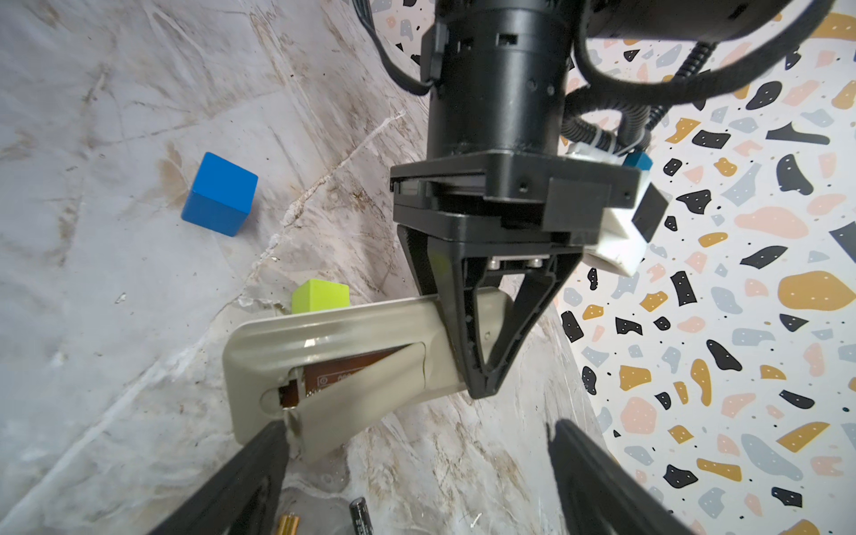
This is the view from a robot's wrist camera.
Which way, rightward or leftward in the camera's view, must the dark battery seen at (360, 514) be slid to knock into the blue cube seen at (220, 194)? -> leftward
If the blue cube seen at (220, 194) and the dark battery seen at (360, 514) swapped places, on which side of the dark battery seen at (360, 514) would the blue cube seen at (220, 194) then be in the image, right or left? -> right
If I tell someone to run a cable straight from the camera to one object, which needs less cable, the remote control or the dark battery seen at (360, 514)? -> the remote control
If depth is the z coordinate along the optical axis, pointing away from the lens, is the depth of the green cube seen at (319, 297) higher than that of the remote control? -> yes
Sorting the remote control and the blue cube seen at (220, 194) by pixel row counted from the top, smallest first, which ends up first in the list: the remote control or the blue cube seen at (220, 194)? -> the blue cube
